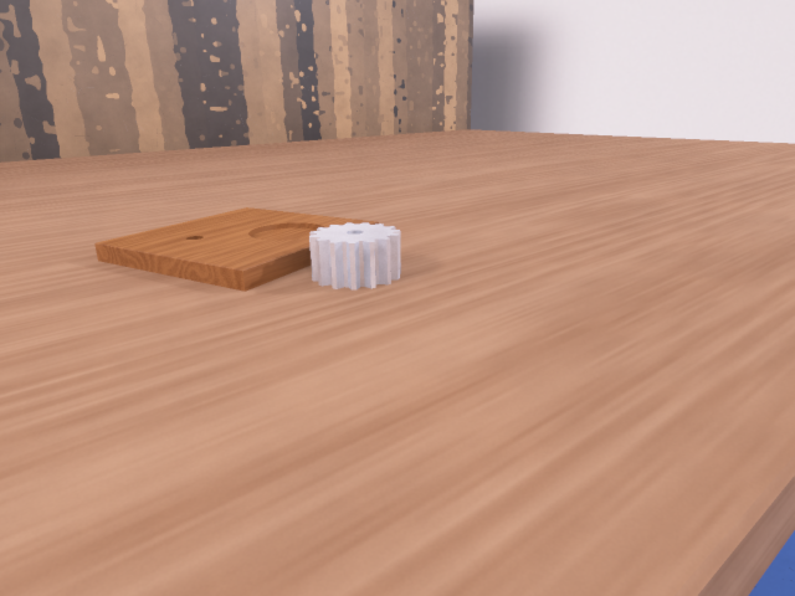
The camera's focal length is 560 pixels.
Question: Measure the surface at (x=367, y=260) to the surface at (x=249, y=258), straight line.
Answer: Approx. 0.059 m.

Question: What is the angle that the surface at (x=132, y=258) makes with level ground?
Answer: Approx. 90 degrees.

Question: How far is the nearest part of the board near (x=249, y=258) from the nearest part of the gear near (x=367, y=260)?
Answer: Approx. 0.010 m.

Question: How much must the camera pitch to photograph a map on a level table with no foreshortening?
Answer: Approx. 70 degrees.

